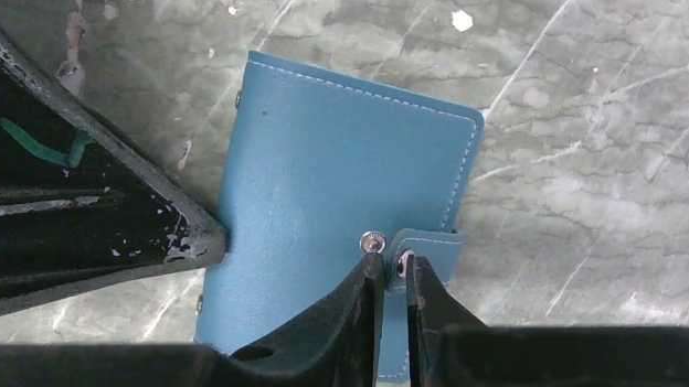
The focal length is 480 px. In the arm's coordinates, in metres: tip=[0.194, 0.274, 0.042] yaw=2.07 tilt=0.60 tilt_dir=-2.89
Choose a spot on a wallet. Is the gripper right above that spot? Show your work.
Wallet: at (351, 154)
Spot straight below the gripper: (389, 249)
Offset right in the picture ~ -0.012 m
Offset up in the picture ~ 0.033 m
Picture right, in the arm's axes = (cos(yaw), sin(yaw)) = (cos(2.07), sin(2.07)) = (-0.479, 0.878)
Picture up, in the arm's axes = (-sin(yaw), cos(yaw)) = (-0.878, -0.479)
Move = offset right * picture right + offset up * picture up = -0.012 * (-0.479, 0.878) + 0.033 * (-0.878, -0.479) = (-0.023, -0.026) m
Target = tip + move = (0.194, 0.274) + (-0.023, -0.026) = (0.171, 0.248) m
Length of the move = sqrt((-0.023)**2 + (-0.026)**2) = 0.035 m
Lined up (within 0.02 m)? 0.035 >= 0.02, so no
